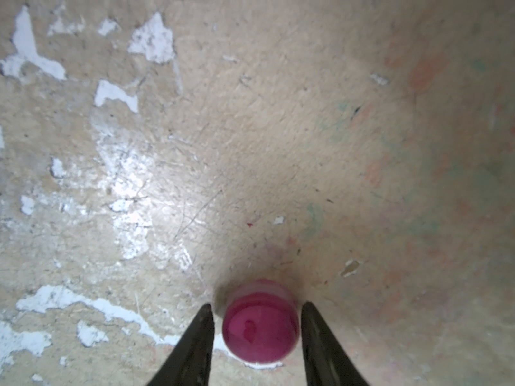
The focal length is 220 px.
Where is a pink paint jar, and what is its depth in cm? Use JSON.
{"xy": [260, 320], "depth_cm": 8.6}
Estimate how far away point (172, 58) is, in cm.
7.5
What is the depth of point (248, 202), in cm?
8.8
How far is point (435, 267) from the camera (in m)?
0.094
